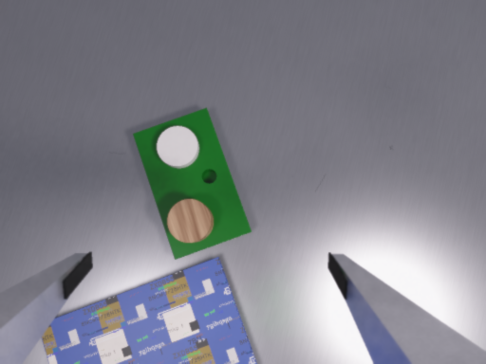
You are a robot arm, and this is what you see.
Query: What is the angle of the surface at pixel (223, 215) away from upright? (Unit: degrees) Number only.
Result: 90
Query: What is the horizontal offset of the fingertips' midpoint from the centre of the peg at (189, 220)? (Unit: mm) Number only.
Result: 34
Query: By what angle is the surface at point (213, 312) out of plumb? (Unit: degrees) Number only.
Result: 90
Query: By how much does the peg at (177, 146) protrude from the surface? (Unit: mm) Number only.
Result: 9
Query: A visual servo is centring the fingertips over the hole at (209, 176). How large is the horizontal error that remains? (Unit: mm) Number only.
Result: 57
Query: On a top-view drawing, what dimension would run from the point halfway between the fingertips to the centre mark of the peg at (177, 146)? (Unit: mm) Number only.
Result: 86
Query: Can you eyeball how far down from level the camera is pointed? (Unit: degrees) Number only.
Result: 82
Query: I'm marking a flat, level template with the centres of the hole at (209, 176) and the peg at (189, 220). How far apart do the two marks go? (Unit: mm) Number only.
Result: 37
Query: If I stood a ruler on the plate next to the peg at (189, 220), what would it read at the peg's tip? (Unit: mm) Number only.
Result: 22
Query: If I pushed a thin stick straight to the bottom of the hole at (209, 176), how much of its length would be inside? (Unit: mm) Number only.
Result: 12
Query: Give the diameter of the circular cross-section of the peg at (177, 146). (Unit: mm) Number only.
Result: 31
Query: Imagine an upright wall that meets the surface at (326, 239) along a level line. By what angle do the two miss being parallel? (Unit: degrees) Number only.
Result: 90
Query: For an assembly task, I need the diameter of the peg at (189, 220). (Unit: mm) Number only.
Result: 31
